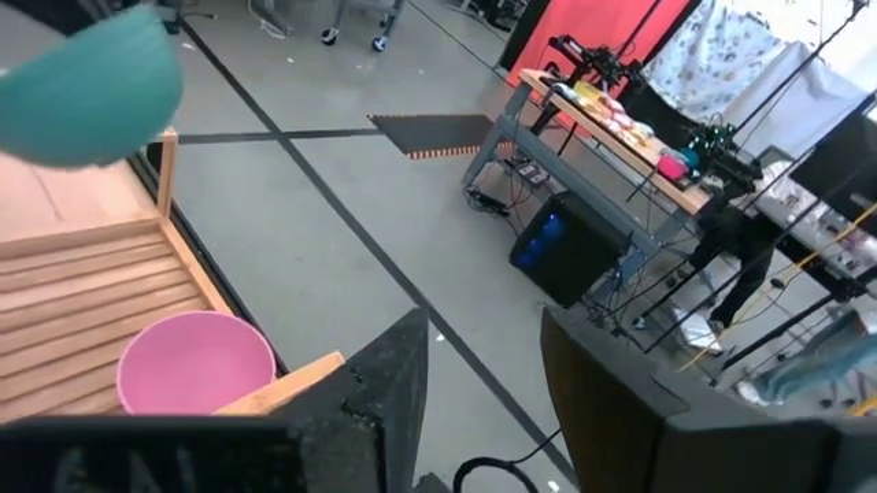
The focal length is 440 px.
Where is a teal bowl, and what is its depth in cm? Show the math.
Location: (89, 97)
Endpoints: (60, 46), (120, 158)
Size in the image = √((120 − 60)² + (158 − 46)²) = 127 px
Real size ≈ 8.4 cm
Depth = focal length × real size ÷ size in the image = 440 × 8.4 ÷ 127 = 29.1 cm
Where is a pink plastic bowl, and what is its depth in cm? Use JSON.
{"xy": [196, 362], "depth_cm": 51.3}
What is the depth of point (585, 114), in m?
2.394
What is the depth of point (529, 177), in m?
2.902
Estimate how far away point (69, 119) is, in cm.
28.1
